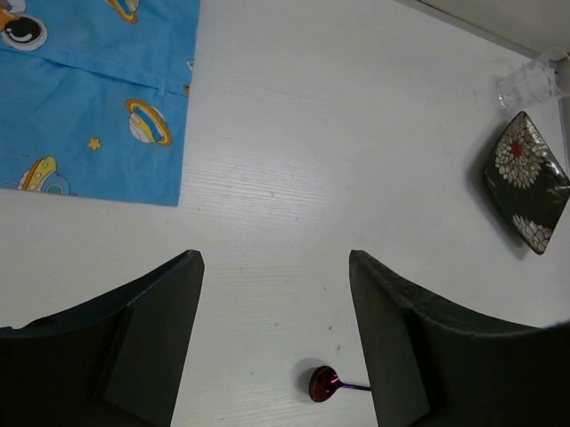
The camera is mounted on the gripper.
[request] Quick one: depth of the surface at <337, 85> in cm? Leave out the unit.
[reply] 46.7
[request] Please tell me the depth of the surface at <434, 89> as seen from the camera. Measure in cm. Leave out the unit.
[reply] 55.1
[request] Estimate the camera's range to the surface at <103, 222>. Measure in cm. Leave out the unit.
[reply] 32.6
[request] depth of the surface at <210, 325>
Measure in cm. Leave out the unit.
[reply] 35.6
